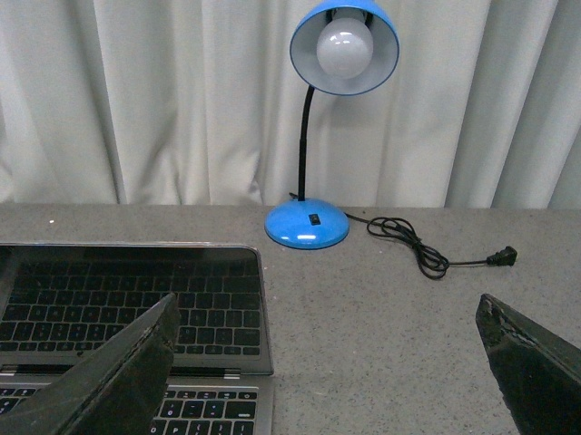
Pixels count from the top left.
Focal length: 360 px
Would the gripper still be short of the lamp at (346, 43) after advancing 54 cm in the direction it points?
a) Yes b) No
b
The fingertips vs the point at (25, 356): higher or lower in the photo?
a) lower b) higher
b
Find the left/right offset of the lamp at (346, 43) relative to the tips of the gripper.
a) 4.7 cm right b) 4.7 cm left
a
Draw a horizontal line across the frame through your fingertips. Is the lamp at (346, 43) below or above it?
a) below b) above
b
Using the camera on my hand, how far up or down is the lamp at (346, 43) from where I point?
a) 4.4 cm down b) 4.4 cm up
b
